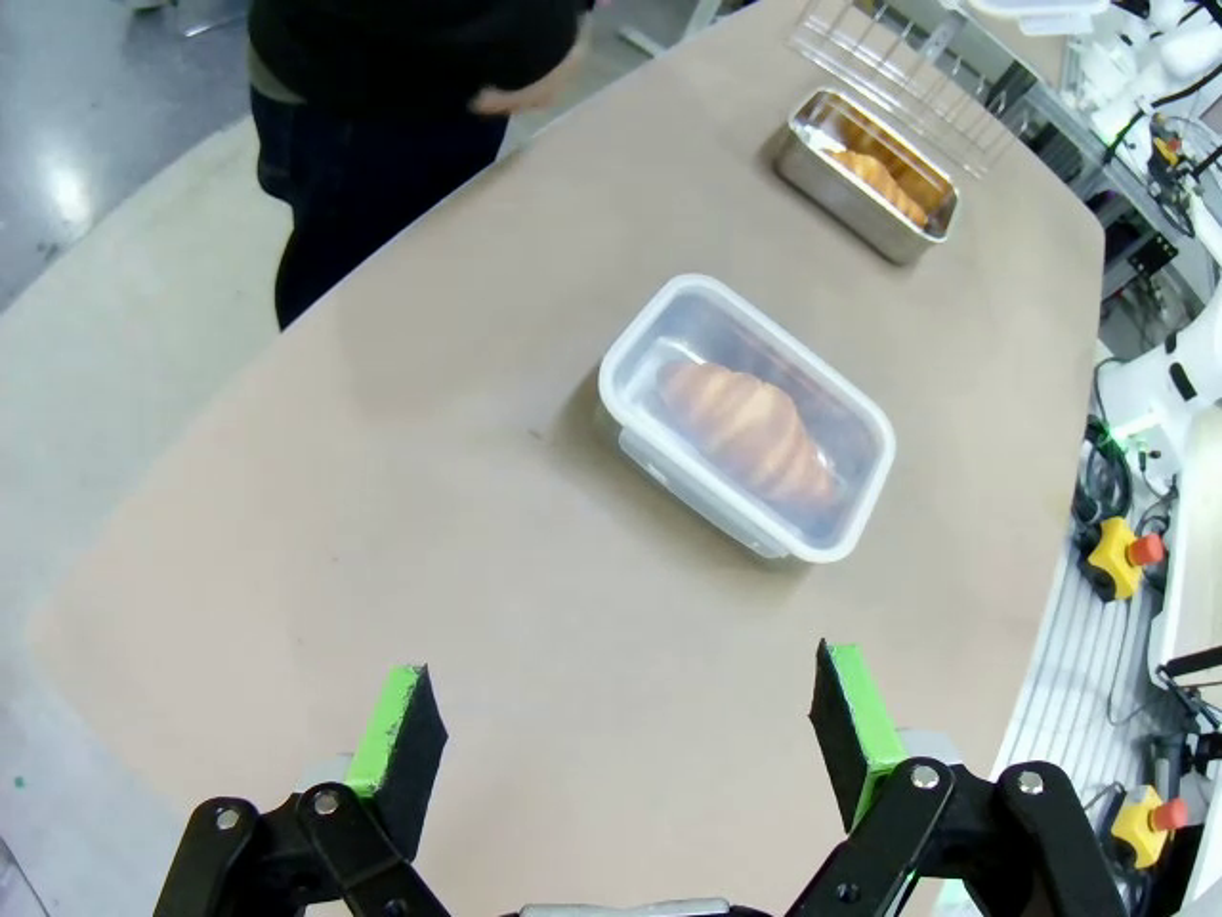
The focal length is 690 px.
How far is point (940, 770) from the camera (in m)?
0.093
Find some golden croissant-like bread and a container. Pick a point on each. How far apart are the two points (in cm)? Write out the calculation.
Golden croissant-like bread: pixel (739, 419), depth ≈ 43.8 cm
Container: pixel (783, 467), depth ≈ 44.2 cm
Gap across the image ≈ 4.3 cm
Depth gap = 44.2 - 43.8 = 0.4 cm
Total distance = √(gap across the image² + depth gap²) = √(4.3² + 0.4²) = 4.3 cm
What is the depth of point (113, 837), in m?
0.881
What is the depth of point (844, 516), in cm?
42.5
